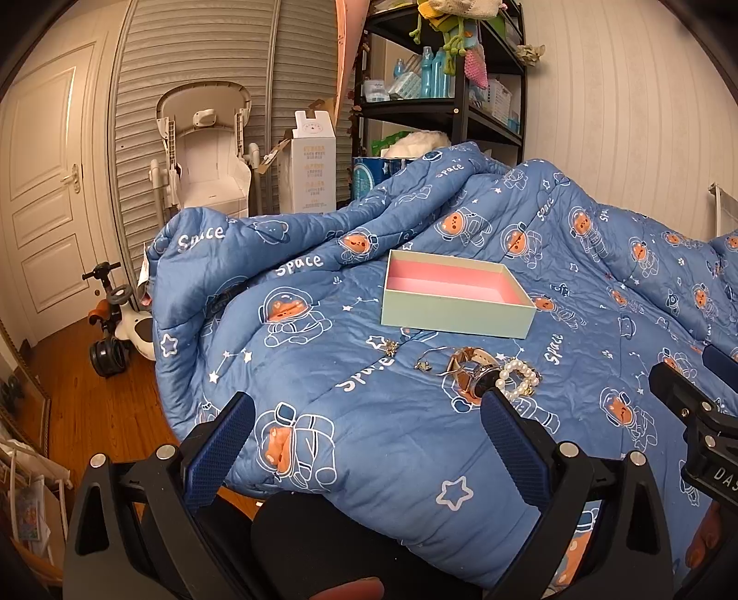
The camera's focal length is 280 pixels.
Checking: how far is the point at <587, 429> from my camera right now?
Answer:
~20.1 centimetres.
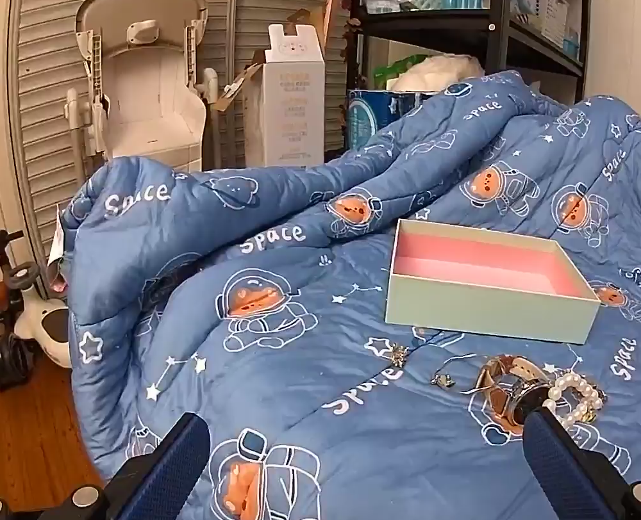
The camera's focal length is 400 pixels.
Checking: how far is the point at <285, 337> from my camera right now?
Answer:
~30.8 centimetres.
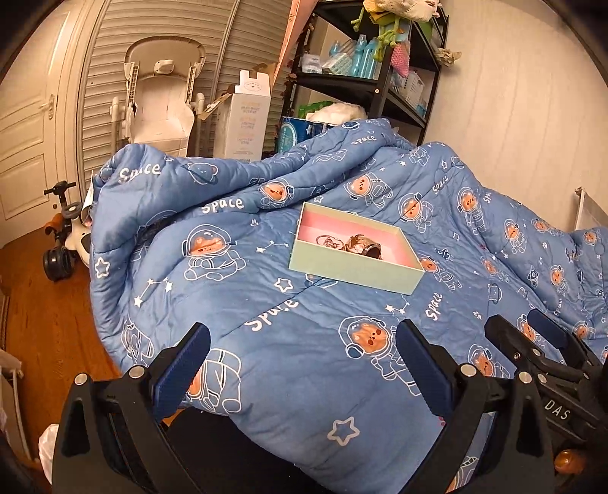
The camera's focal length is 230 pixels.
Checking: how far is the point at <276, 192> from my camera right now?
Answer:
~44.6 centimetres.
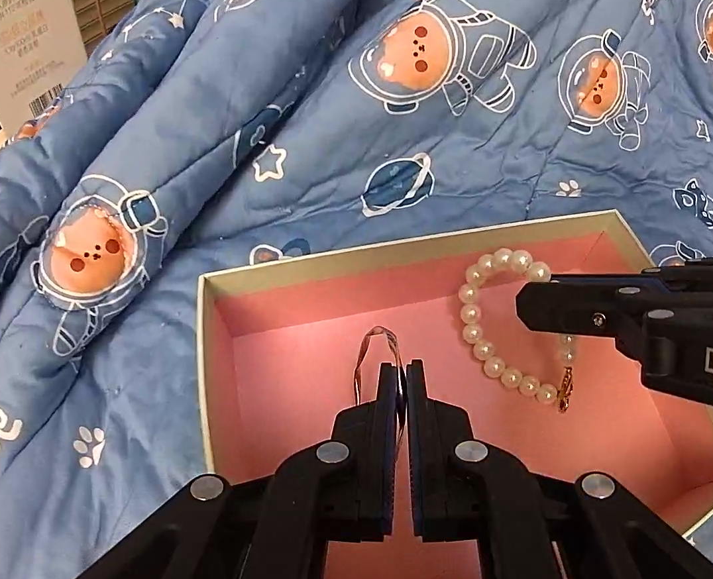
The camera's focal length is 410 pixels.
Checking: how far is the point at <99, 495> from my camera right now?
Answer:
~13.3 centimetres.
